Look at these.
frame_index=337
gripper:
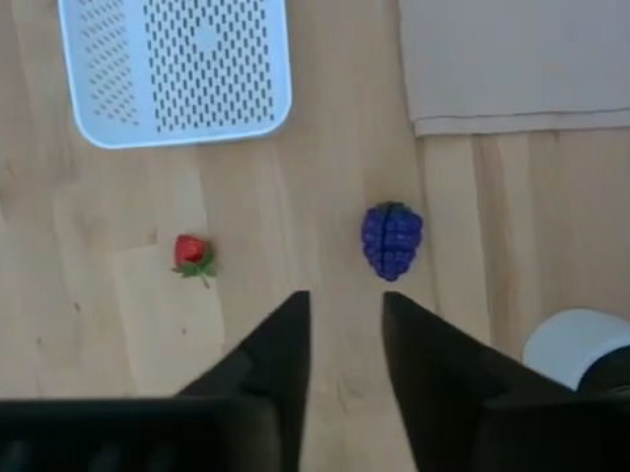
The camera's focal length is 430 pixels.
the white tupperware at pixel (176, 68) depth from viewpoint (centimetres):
36.0
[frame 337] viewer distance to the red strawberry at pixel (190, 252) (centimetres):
35.3
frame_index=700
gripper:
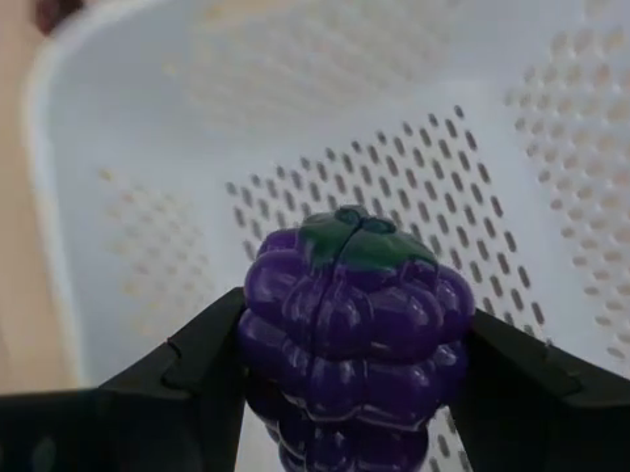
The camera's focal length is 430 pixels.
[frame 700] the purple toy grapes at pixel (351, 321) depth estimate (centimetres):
7.3
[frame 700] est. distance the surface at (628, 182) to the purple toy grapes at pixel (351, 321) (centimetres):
10.6
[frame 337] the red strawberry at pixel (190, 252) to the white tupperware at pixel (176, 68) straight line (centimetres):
15.7
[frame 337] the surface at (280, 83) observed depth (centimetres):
35.8
